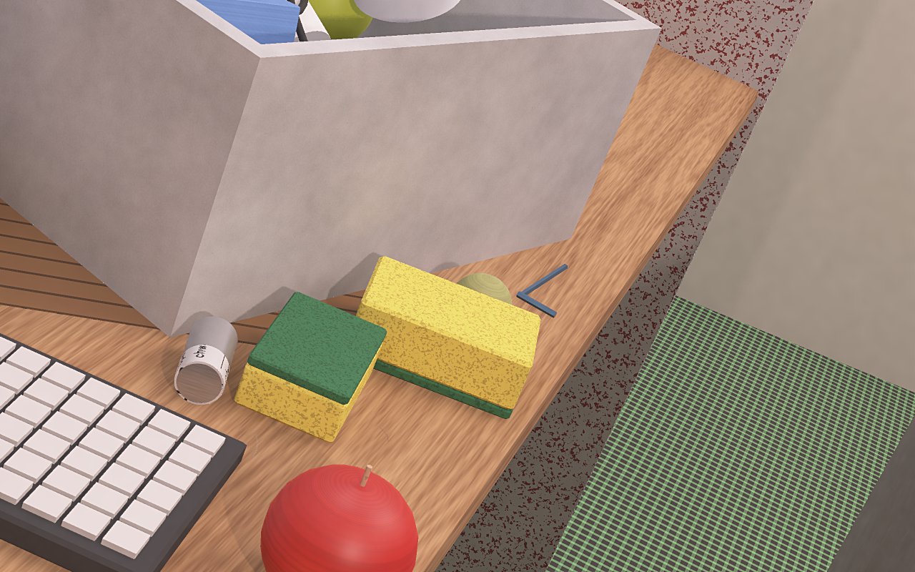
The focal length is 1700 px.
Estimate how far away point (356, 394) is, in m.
0.911
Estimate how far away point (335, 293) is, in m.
1.031
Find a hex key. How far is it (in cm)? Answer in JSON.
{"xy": [537, 285], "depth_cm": 114.1}
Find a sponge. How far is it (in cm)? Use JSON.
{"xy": [449, 337], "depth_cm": 95.7}
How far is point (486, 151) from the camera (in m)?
1.076
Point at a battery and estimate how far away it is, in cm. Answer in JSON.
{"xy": [206, 360], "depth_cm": 86.7}
